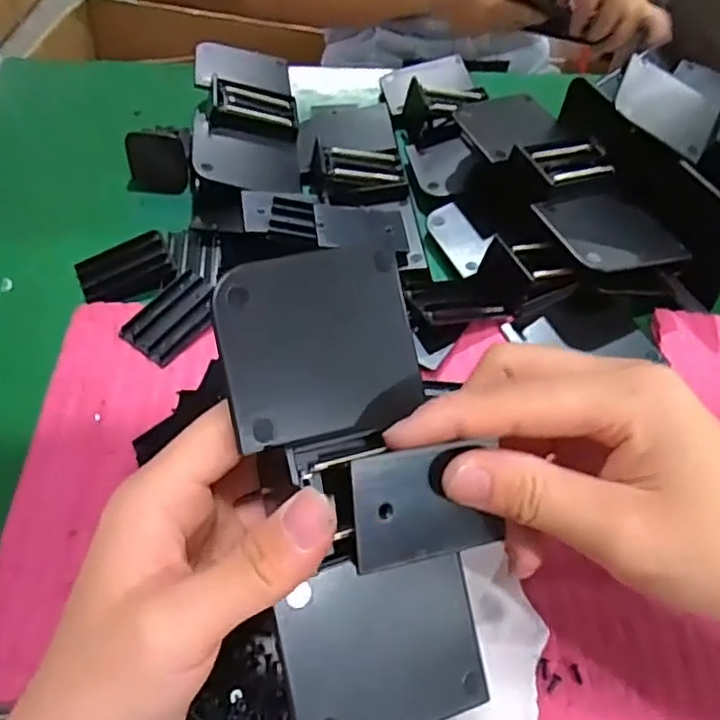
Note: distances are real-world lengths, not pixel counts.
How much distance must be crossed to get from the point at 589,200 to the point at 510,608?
23.4cm

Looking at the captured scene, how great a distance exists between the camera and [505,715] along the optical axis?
25.8cm

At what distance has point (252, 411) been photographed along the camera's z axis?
0.204 metres

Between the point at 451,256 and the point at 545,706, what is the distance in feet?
0.820

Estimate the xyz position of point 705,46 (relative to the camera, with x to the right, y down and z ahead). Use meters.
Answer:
(0.877, -0.796, 1.648)

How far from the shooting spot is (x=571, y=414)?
192 mm

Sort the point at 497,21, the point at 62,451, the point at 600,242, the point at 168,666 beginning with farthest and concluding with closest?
the point at 497,21 → the point at 600,242 → the point at 62,451 → the point at 168,666

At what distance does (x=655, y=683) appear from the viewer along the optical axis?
0.886ft

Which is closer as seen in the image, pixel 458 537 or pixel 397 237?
pixel 458 537

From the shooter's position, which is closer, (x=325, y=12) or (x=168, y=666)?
(x=168, y=666)

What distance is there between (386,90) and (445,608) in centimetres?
40.5

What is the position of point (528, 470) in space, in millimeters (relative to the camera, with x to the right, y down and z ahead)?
(53, 34, 202)

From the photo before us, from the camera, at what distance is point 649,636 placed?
28.1 cm

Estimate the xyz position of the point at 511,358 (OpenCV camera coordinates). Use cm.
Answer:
(5.3, -0.1, 22.6)

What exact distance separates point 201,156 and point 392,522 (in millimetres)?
293

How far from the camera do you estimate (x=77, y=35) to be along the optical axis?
4.159 ft

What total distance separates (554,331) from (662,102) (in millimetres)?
154

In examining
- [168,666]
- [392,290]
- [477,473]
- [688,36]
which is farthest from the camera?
[688,36]

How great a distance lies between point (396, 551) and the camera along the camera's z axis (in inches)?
8.04

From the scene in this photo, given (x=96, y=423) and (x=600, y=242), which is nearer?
(x=96, y=423)

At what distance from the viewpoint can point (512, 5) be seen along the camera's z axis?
635mm

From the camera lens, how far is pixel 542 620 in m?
0.281

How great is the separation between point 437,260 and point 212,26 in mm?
1083
